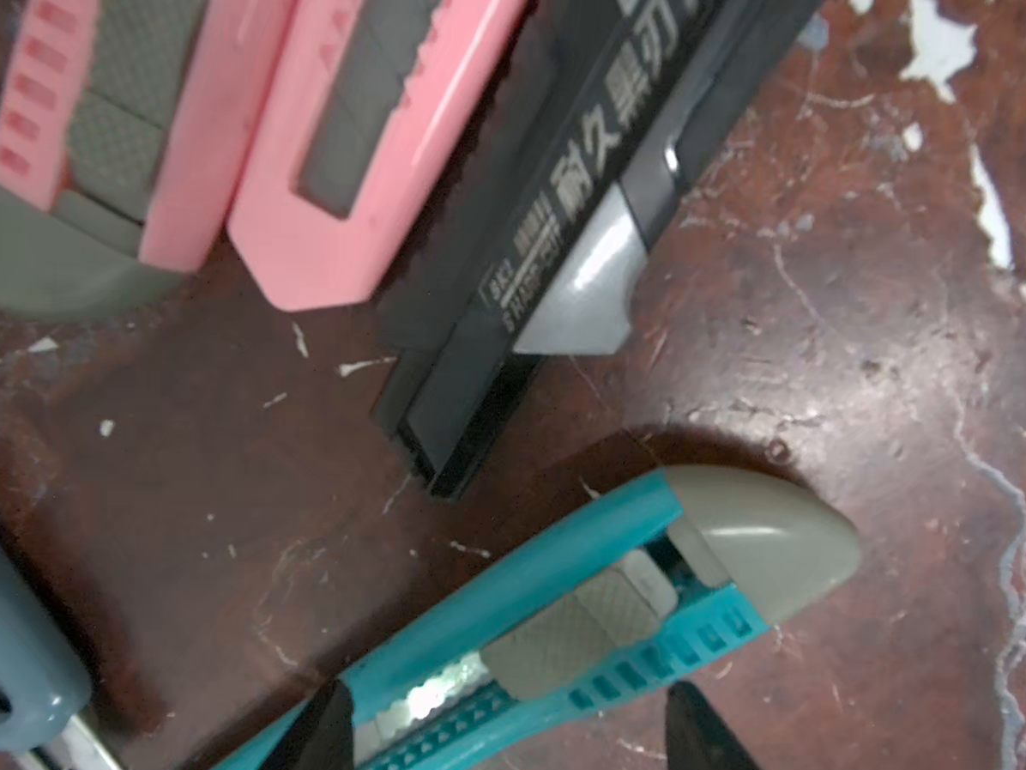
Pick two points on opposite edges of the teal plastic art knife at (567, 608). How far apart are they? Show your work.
True size ≈ 3.2 cm
Edges: (531, 539), (617, 705)
Apparent size = √((617 − 531)² + (705 − 539)²) = 187 px
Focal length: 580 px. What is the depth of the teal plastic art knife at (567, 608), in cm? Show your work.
Distance = focal length × true size / apparent size = 580 × 3.2 / 187 = 9.9 cm
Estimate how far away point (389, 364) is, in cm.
10.2
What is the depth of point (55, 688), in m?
0.114
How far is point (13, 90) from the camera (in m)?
0.082
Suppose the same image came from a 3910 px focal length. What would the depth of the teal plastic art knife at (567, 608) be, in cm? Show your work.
Distance = focal length × true size / apparent size = 3910 × 3.2 / 187 = 66.9 cm
